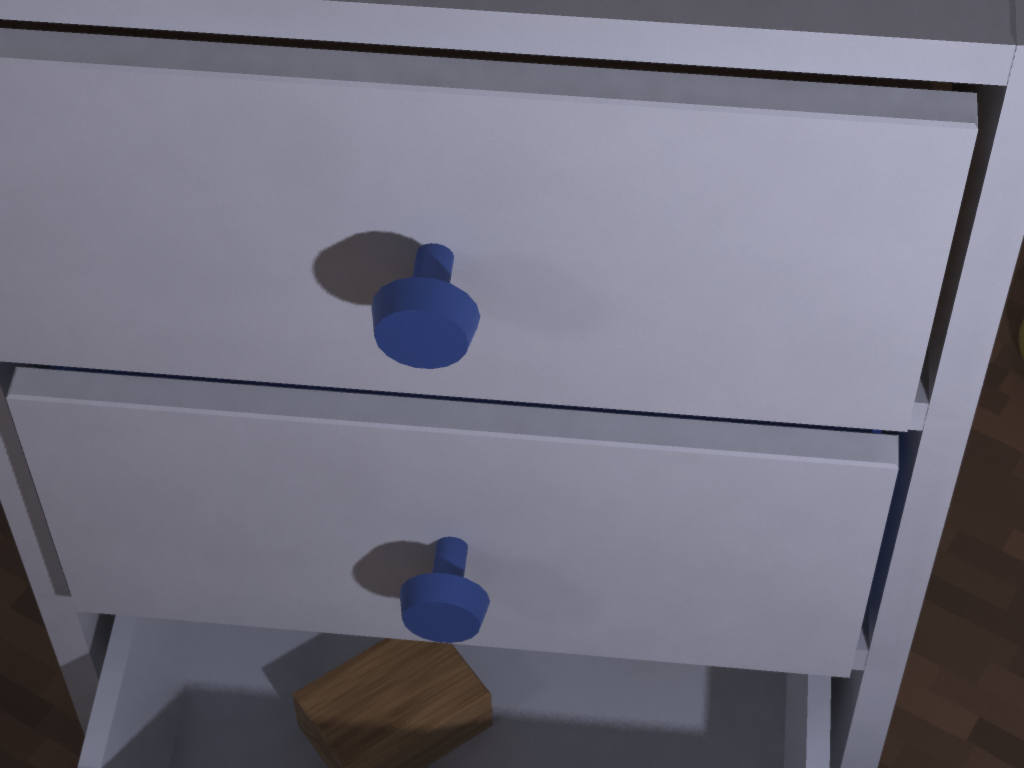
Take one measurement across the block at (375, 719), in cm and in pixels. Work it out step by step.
True size ~ 6.7 cm
Edge pixels: (318, 753), (468, 665)
Size in pixels = sqrt((468 - 318)**2 + (753 - 665)**2) = 174 px
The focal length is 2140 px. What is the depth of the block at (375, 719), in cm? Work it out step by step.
Depth = focal length * true size / size in pixels = 2140 * 6.7 / 174 = 82.4 cm
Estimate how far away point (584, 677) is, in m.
0.862
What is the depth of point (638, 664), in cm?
86.6
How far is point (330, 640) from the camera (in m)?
0.874
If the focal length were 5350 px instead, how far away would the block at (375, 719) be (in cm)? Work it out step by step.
Depth = focal length * true size / size in pixels = 5350 * 6.7 / 174 = 206.0 cm
